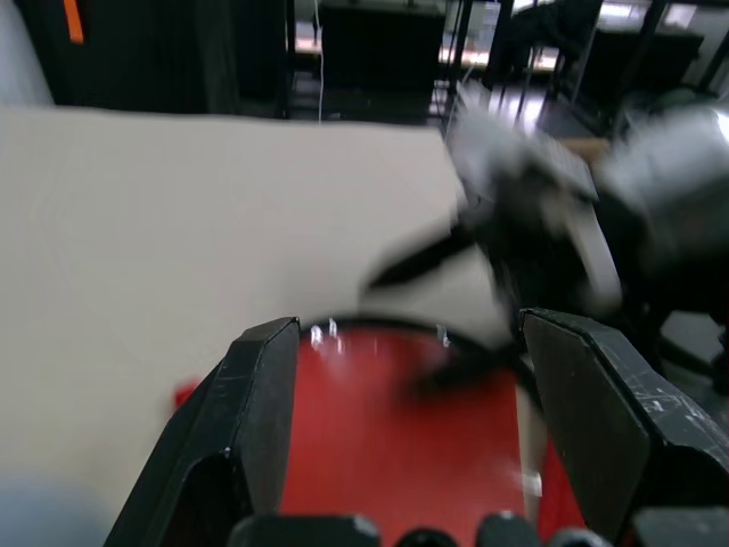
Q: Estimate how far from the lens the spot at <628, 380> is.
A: about 68 mm
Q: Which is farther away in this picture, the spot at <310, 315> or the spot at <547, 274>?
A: the spot at <310, 315>
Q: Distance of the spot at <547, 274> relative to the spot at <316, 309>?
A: about 137 mm
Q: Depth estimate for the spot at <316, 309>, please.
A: about 271 mm
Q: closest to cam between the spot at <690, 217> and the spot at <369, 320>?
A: the spot at <690, 217>
